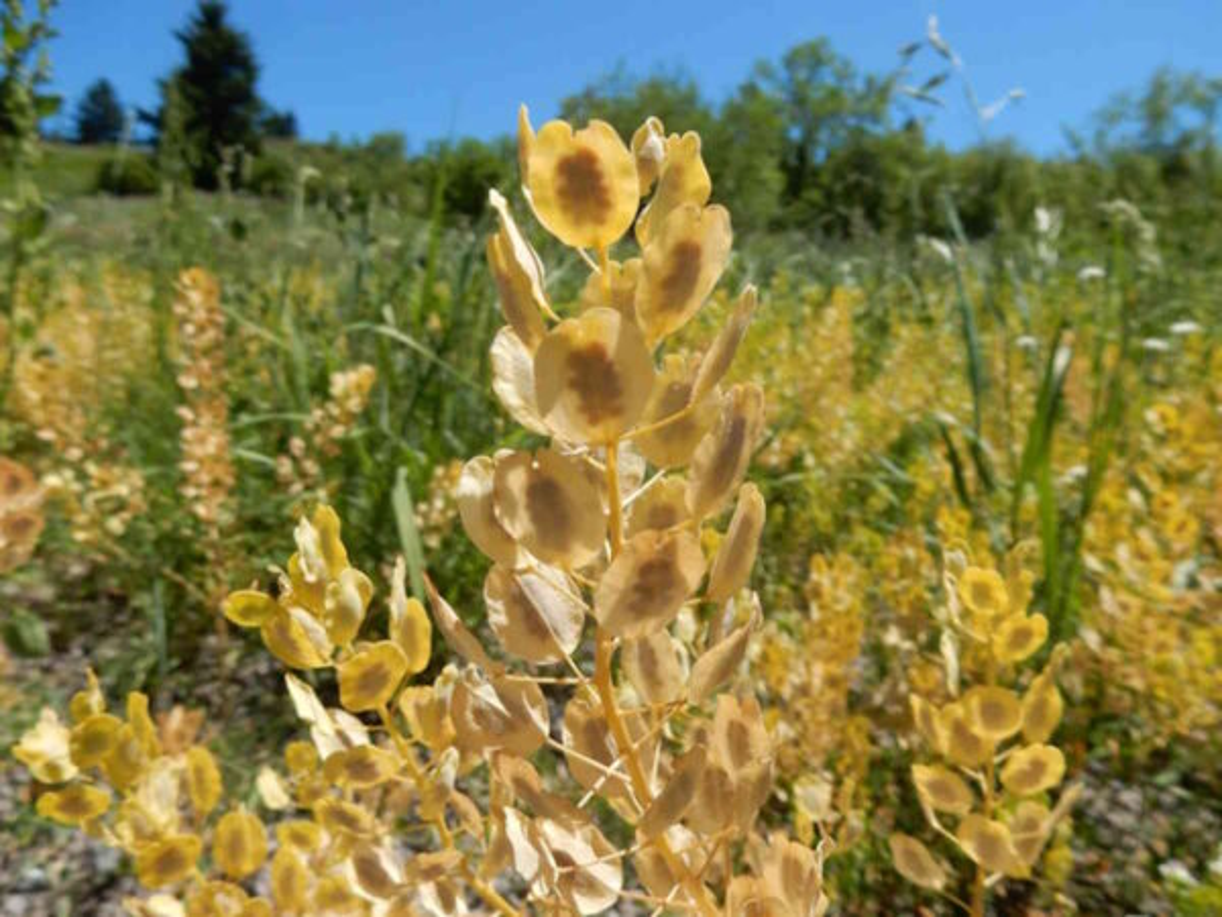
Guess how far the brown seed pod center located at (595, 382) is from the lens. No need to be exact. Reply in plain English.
In camera coordinates, the brown seed pod center located at (595, 382) has a depth of 0.14 meters.
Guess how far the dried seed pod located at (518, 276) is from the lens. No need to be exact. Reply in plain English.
The z-distance from the camera to the dried seed pod located at (518, 276) is 0.15 meters.
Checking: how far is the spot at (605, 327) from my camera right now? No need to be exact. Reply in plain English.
The distance between the lens and the spot at (605, 327) is 0.14 meters.
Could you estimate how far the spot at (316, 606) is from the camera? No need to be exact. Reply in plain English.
Along the camera's viewing axis, the spot at (316, 606) is 0.20 meters out.
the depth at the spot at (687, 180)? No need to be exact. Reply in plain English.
In this image, the depth of the spot at (687, 180) is roughly 0.16 meters.
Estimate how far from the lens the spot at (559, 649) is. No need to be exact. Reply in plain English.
The range from the camera to the spot at (559, 649) is 0.15 meters.
